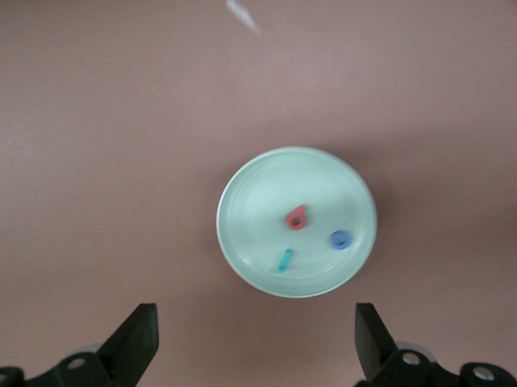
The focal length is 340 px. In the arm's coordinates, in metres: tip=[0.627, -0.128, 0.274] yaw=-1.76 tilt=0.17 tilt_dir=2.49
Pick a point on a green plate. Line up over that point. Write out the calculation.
Green plate: at (250, 188)
Where the gripper would land: (286, 182)
Error right in the picture ~ -0.046 m
Error up in the picture ~ -0.007 m
Picture right, in the arm's axes = (cos(yaw), sin(yaw)) = (cos(-1.76), sin(-1.76)) = (-0.188, -0.982)
Picture up, in the arm's axes = (-sin(yaw), cos(yaw)) = (0.982, -0.188)
Move = error right * picture right + error up * picture up = -0.046 * (-0.188, -0.982) + (-0.007) * (0.982, -0.188) = (0.002, 0.046) m
Goal = tip + move = (0.627, -0.128) + (0.002, 0.046) = (0.629, -0.082) m
Length of the move = sqrt(0.002**2 + 0.046**2) = 0.046 m
Already lined up (within 0.02 m)? 0.046 >= 0.02, so no
